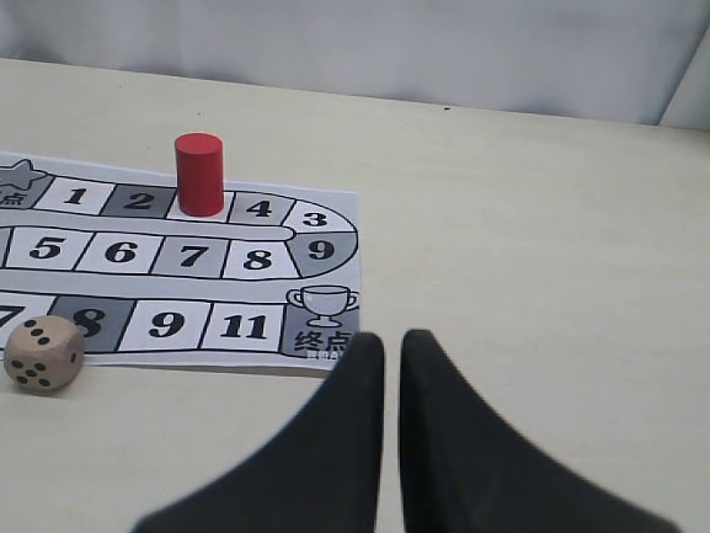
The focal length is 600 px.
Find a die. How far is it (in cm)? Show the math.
Position in the image: (44, 355)
Edges: (43, 315), (43, 393)
Size in pixels = 393 − 315 = 78 px
Actual size ≈ 4.0 cm
Depth = focal length × actual size / size in pixels = 600 × 4.0 / 78 = 30.8 cm
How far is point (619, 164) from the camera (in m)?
0.65
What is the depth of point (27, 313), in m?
0.36
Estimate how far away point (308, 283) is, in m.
0.42
